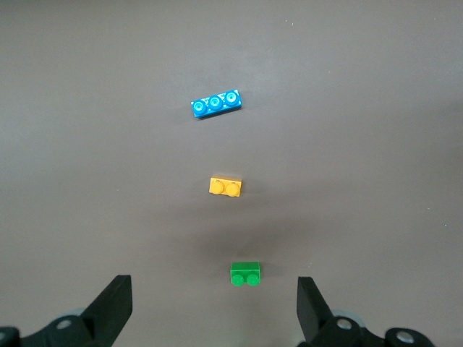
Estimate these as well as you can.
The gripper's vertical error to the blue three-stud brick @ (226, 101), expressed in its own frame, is 17.2 centimeters up.
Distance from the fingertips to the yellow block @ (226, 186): 40.3 centimeters.
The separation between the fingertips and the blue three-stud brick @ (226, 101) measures 42.0 centimeters.
